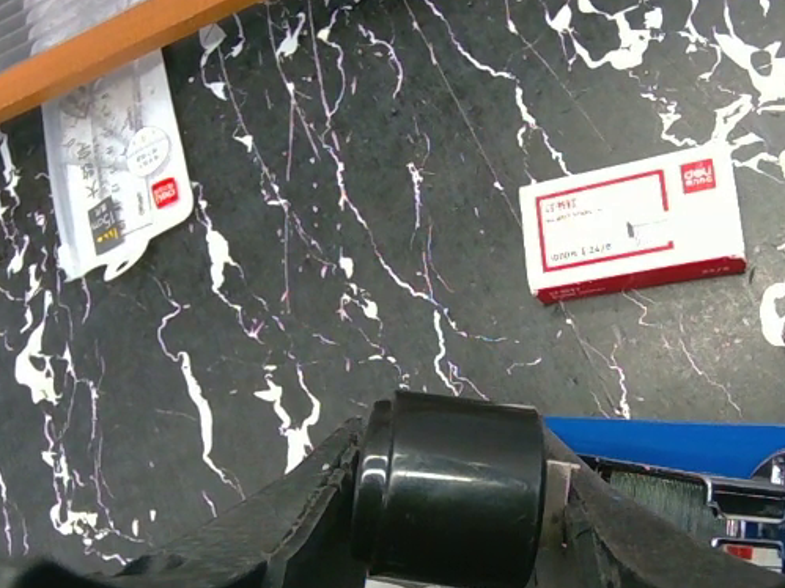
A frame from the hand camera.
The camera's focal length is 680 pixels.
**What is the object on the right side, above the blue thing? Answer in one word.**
Box

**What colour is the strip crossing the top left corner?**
The strip is orange-brown.

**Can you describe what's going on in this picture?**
A camera looks down on a dark surface with white marble-like veins, where a small printed box and a white package with a hang hook are lying. A black gripper reaches in from the bottom, and a blue object with shiny metal parts sits in the lower right corner. An orange-brown strip cuts across the top left.

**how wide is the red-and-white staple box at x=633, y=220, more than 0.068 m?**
no

